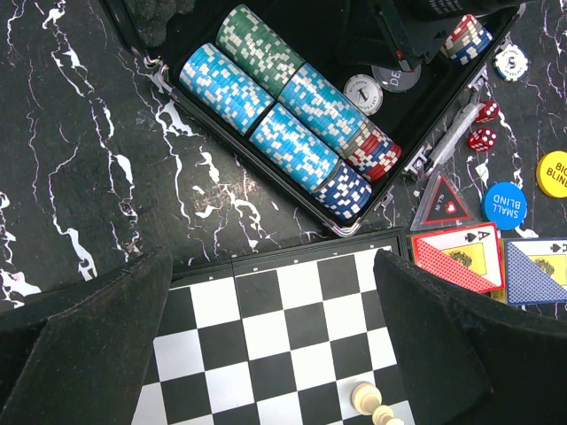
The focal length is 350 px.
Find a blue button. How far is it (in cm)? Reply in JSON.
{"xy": [505, 204], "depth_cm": 35.4}
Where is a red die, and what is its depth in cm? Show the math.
Position in the image: (483, 139)
Endpoints: (482, 128), (482, 150)
Apparent size = 150 − 128 = 22 px
Physical size ≈ 2.2 cm
Depth = focal length × physical size ÷ apparent size = 350 × 2.2 ÷ 22 = 35.0 cm
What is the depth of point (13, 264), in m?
0.277
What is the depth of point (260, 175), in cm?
31.6
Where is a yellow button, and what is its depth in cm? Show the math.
Position in the image: (552, 167)
Endpoints: (551, 152), (551, 197)
Apparent size = 197 − 152 = 45 px
Physical size ≈ 4.8 cm
Depth = focal length × physical size ÷ apparent size = 350 × 4.8 ÷ 45 = 37.3 cm
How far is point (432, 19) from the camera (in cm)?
21.2
